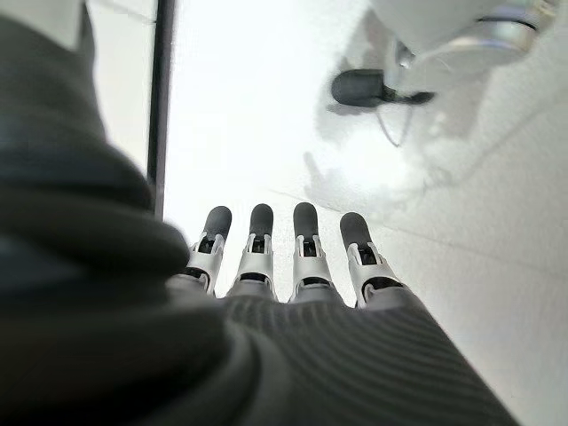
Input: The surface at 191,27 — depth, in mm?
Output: About 465 mm
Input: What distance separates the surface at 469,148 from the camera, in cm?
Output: About 36.5 cm
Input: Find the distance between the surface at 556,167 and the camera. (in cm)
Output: About 34.2 cm
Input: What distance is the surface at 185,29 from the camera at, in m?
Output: About 0.468 m
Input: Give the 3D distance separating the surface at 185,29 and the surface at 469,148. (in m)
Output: About 0.499 m
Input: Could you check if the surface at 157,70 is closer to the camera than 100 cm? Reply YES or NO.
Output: YES
